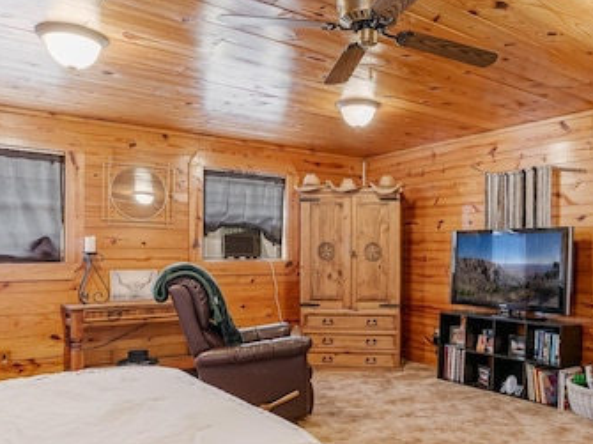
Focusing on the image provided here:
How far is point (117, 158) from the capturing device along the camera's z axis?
5139 mm

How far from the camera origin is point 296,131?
524 centimetres

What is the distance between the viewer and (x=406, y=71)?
343cm

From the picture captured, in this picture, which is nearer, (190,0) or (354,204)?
(190,0)

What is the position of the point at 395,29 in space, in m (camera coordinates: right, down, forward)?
(0.49, -0.94, 2.76)

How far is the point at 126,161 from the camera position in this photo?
518 centimetres

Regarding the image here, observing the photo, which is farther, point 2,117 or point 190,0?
point 2,117

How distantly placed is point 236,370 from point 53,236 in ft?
7.51

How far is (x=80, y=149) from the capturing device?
4.98 meters

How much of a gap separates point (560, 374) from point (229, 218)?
11.0 feet

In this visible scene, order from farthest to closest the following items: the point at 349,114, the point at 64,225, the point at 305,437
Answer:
1. the point at 64,225
2. the point at 349,114
3. the point at 305,437

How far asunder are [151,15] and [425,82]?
1.72 metres

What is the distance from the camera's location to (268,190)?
19.5 ft

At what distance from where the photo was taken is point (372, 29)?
233 centimetres

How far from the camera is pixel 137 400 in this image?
1925 millimetres

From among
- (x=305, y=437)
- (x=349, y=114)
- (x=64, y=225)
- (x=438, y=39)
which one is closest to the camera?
(x=305, y=437)

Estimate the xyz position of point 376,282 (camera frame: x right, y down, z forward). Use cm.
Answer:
(80, 60, 551)

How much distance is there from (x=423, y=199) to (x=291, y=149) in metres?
1.47

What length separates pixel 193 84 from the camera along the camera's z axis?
3.90 metres

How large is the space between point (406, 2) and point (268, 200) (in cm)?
399

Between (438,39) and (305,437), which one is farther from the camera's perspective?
(438,39)

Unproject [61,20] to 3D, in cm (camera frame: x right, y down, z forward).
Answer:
(-110, -96, 293)

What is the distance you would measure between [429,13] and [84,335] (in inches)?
149
